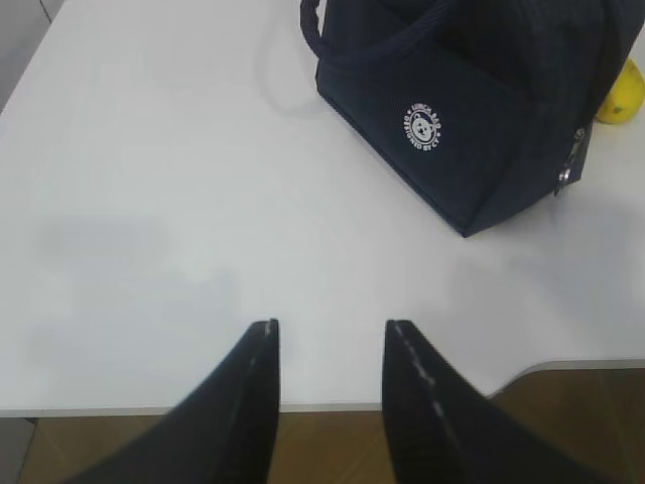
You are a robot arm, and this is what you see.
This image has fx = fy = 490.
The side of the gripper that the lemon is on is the right.
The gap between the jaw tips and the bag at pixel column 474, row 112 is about 21.6cm.
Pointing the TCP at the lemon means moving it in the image up.
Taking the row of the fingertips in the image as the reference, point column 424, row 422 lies below it.
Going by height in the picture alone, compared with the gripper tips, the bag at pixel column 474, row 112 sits higher.
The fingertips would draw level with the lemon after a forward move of 30.5cm.
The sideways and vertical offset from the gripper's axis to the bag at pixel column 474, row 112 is 8.4cm to the right and 3.3cm up.
